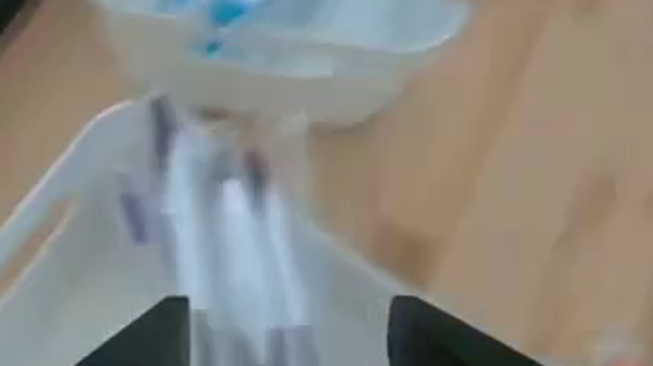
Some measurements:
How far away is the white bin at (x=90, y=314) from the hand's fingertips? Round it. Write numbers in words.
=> Sixteen centimetres
